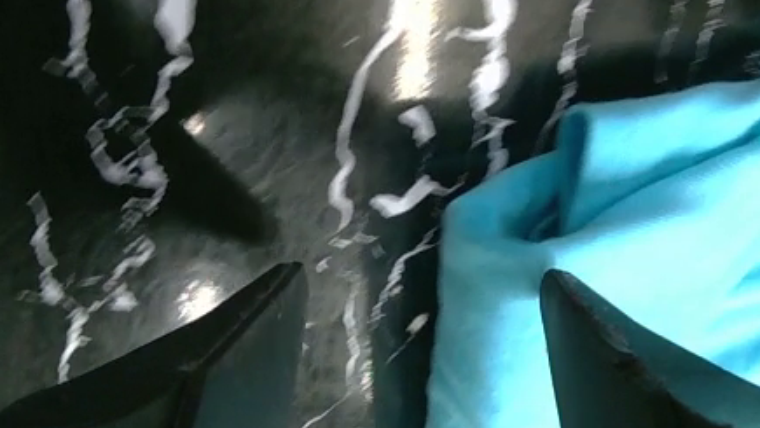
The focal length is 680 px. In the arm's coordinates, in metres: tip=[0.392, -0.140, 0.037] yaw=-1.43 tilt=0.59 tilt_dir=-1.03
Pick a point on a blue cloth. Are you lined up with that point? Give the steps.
Blue cloth: pixel (746, 214)
Going straight down, the gripper lands at: (372, 223)
Offset right in the picture ≈ 0.100 m
Offset up in the picture ≈ -0.013 m
Picture right, in the arm's axes = (cos(yaw), sin(yaw)) = (cos(-1.43), sin(-1.43)) = (0.140, -0.990)
Picture up, in the arm's axes = (-sin(yaw), cos(yaw)) = (0.990, 0.140)
Move = offset right · picture right + offset up · picture up = 0.100 · (0.140, -0.990) + (-0.013) · (0.990, 0.140) = (0.001, -0.101) m
Target = tip + move = (0.392, -0.140) + (0.001, -0.101) = (0.393, -0.241) m
Distance to move = √(0.001² + (-0.101)²) = 0.101 m
Lined up (within 0.02 m)? 0.101 ≥ 0.02, so no
